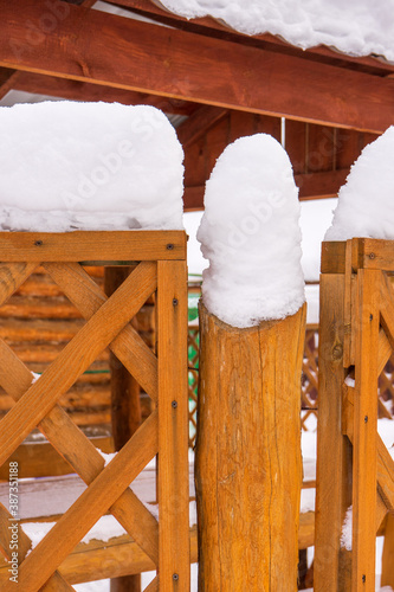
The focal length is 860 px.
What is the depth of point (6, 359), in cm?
128.5
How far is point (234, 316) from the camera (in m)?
1.315
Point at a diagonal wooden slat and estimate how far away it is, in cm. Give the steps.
Position in the image: (128, 335)
Edges: (58, 263), (156, 400)
Apparent size = sqrt((156 - 58)**2 + (400 - 263)**2) = 168 px
Actual size ~ 25.7 cm
Distance = focal length * actual size / apparent size = 860 * 25.7 / 168 = 131.6 cm
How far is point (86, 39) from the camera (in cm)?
192.5
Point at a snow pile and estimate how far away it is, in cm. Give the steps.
Position in the image: (252, 233)
Edges: (250, 326), (252, 136)
Apparent size = sqrt((252 - 250)**2 + (326 - 136)**2) = 190 px
Actual size ~ 29.3 cm
Distance = focal length * actual size / apparent size = 860 * 29.3 / 190 = 132.6 cm
